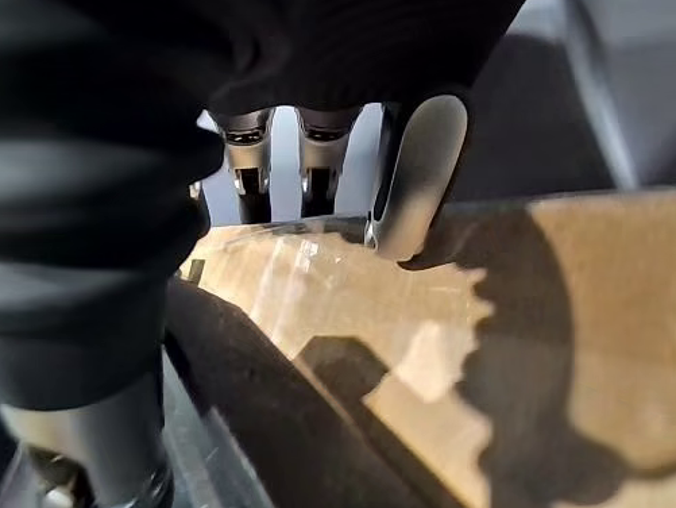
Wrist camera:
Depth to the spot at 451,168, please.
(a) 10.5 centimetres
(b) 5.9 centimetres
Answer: (a)
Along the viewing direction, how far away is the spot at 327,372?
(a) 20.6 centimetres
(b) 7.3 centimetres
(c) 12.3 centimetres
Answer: (c)
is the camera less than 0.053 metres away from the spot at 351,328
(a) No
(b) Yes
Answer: (a)
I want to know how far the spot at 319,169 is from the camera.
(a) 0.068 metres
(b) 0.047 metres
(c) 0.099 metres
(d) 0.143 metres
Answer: (d)
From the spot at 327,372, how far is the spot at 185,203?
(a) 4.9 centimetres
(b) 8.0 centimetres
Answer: (b)
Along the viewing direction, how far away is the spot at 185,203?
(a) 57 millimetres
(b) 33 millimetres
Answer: (a)
